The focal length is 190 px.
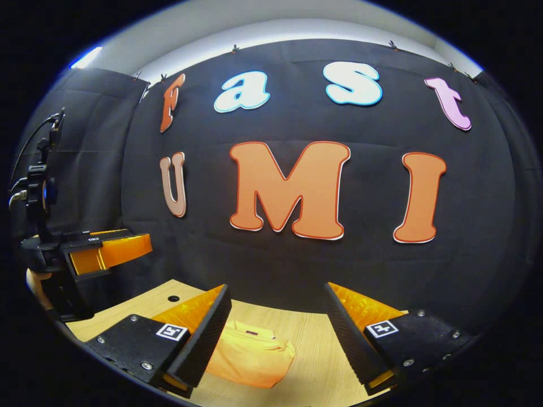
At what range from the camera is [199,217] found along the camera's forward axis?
640mm

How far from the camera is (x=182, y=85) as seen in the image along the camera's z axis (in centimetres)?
63.6

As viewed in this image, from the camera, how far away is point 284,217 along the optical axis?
527mm

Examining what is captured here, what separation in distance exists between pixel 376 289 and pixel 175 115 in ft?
3.67

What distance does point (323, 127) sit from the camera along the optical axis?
0.48m

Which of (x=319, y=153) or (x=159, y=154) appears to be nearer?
(x=319, y=153)

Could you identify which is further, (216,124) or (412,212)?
(216,124)

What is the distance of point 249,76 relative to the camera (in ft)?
1.75

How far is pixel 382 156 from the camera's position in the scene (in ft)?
1.40

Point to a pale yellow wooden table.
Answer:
[317,351]

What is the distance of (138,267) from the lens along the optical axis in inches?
29.33

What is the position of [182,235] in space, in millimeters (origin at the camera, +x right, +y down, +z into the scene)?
(-370, 148, 681)

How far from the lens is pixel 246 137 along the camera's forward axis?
55.4 centimetres

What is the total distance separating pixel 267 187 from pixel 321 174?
0.538 ft

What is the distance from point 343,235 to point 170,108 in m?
0.94

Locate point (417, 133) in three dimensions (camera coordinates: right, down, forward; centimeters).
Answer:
(44.8, -24.9, 38.2)

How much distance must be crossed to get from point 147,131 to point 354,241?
3.345 ft
